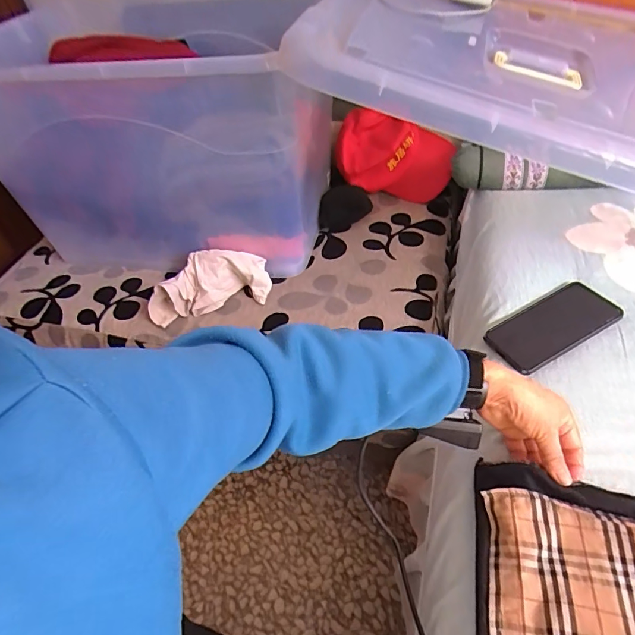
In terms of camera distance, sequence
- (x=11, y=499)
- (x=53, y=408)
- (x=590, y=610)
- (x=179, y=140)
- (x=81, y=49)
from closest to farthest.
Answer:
1. (x=11, y=499)
2. (x=53, y=408)
3. (x=590, y=610)
4. (x=179, y=140)
5. (x=81, y=49)

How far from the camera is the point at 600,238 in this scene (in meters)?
0.660

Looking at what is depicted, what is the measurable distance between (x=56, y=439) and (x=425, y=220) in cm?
85.0

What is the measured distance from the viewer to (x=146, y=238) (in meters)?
0.877

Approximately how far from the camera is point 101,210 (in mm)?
832

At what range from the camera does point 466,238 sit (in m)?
0.809

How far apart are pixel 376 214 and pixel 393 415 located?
622 millimetres

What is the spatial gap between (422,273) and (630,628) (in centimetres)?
56.9

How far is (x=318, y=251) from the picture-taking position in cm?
88.6

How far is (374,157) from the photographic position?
36.94 inches

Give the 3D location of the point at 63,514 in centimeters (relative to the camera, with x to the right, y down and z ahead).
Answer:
(-9.9, 7.7, 17.0)

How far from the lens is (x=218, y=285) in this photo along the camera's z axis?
2.530ft

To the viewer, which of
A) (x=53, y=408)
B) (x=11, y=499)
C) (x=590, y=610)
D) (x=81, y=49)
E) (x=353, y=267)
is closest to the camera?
(x=11, y=499)

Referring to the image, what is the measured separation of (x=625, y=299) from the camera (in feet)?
1.925

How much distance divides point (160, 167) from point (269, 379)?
1.759 ft

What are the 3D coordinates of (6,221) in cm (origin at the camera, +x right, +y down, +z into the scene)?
(-92.2, -28.5, 128.4)

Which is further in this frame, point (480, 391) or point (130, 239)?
point (130, 239)

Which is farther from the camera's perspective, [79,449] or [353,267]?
[353,267]

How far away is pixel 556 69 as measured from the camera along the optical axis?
1.995 feet

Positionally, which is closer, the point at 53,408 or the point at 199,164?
the point at 53,408

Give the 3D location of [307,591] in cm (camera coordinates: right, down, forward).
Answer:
(-1.9, 53.2, 84.4)

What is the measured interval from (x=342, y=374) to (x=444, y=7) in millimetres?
652

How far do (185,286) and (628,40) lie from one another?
81.8cm
